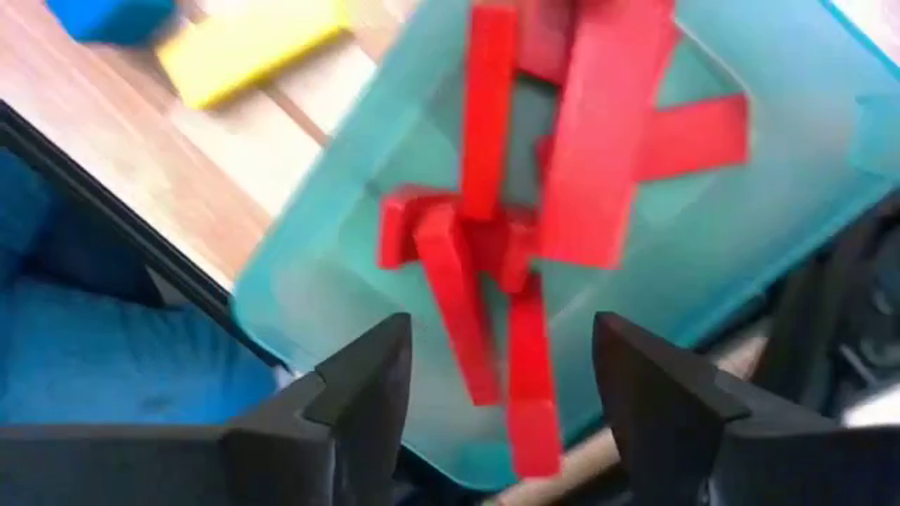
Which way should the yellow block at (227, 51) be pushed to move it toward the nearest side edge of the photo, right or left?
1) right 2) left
2) left
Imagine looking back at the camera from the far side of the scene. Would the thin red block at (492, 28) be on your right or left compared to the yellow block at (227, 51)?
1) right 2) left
2) left
